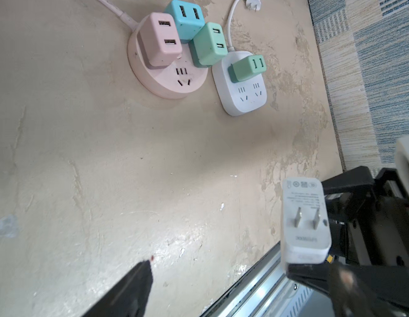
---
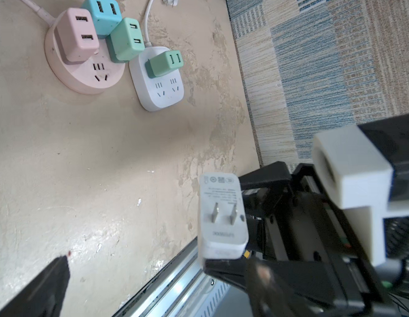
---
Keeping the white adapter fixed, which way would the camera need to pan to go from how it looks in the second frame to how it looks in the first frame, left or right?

left

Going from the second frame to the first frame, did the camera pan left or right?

left

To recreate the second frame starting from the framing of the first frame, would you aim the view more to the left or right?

right

